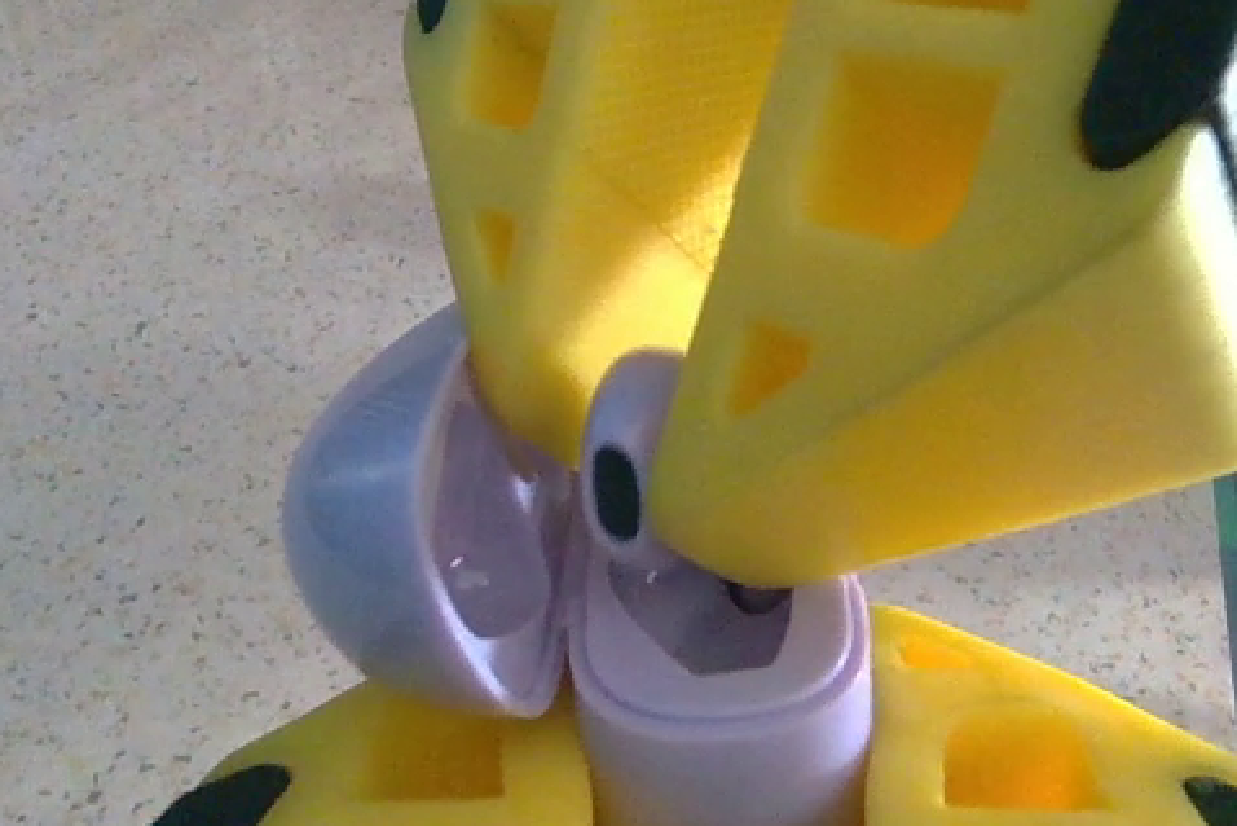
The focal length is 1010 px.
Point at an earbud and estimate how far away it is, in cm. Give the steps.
Location: (635, 392)
Edges: (629, 356), (632, 565)
Size in the image = √((632 − 629)² + (565 − 356)²) = 209 px
Real size ≈ 1.4 cm
Distance = focal length × real size / size in the image = 1010 × 1.4 / 209 = 6.8 cm
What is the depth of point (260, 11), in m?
0.57
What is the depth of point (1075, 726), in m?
0.07
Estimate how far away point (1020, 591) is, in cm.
36.0
